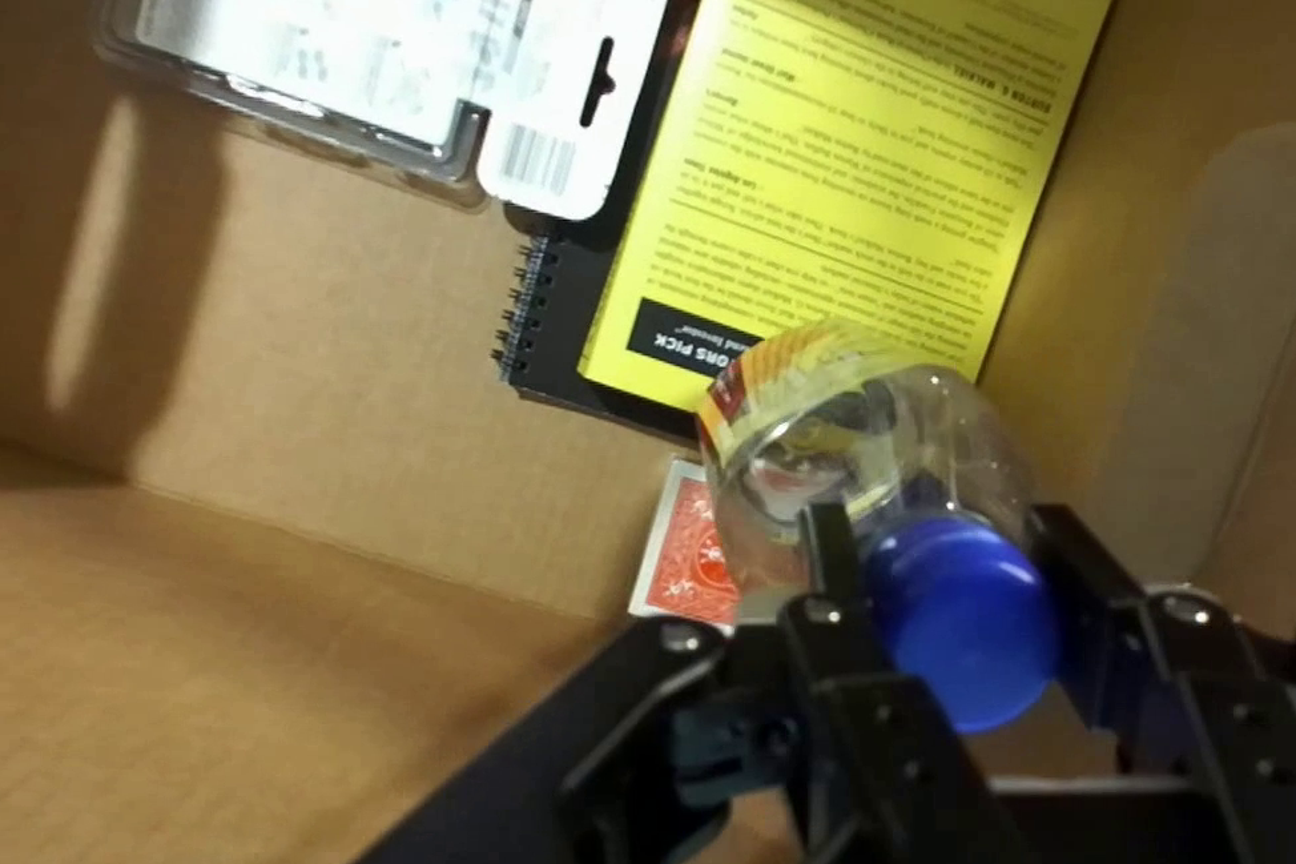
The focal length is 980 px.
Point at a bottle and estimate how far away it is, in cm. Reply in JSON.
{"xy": [845, 424], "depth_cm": 19.6}
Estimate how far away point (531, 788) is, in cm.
9.3
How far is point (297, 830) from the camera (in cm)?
19.7
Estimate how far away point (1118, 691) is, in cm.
13.0
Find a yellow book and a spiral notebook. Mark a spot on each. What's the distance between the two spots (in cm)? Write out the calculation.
Yellow book: pixel (862, 128), depth ≈ 34.7 cm
Spiral notebook: pixel (560, 274), depth ≈ 36.7 cm
Offset across the image ≈ 12.2 cm
Depth offset = 36.7 − 34.7 = 2.0 cm
Distance = √(offset across the image² + depth offset²) = √(12.2² + 2.0²) = 12.4 cm
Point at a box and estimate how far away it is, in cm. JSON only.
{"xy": [277, 550], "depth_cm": 35.5}
